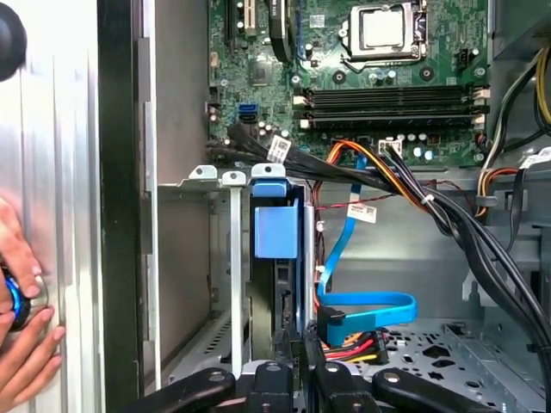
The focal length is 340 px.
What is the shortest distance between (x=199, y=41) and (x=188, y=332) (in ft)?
0.81

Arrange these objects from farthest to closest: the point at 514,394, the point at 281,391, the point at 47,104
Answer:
the point at 47,104
the point at 514,394
the point at 281,391

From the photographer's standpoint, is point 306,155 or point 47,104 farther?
point 47,104

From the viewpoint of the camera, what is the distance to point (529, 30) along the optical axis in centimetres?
24.8

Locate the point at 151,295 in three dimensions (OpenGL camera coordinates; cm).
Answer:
(-6.2, -4.3, -17.2)

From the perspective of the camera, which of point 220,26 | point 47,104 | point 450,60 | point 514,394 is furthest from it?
point 47,104

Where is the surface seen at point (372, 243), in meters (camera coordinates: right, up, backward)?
(0.093, -0.030, -0.322)

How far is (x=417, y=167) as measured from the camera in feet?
0.99

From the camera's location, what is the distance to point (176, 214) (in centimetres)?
25.3

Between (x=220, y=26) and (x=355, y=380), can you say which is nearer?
(x=355, y=380)

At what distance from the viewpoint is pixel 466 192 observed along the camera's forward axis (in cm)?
29.9

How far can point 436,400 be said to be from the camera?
0.312 ft

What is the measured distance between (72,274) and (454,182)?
0.39 meters

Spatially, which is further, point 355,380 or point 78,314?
point 78,314

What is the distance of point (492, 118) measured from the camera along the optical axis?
29.2 cm

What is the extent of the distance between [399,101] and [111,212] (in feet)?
0.80

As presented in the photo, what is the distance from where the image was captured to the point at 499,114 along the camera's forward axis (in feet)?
0.93

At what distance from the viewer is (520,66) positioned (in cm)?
29.0

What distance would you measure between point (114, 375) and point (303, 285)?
0.347 ft

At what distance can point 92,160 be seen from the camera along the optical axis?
0.36m

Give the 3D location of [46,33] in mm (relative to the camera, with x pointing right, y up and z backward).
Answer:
(-242, 188, -358)

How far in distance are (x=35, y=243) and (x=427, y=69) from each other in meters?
0.43

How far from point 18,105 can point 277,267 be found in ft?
1.19
